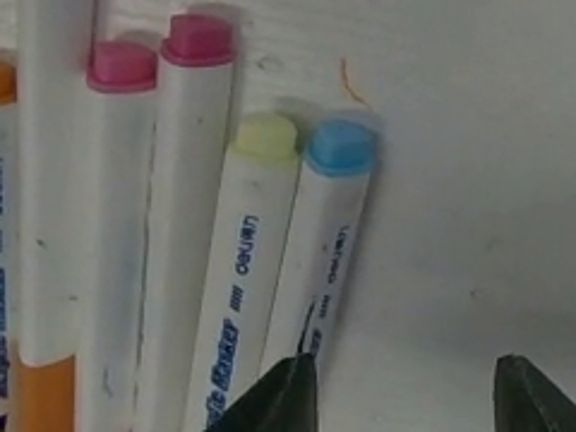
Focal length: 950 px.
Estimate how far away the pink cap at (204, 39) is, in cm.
16.1
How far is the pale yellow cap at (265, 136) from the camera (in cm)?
17.4
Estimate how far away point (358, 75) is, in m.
0.17
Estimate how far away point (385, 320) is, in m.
0.19
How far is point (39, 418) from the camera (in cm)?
20.1
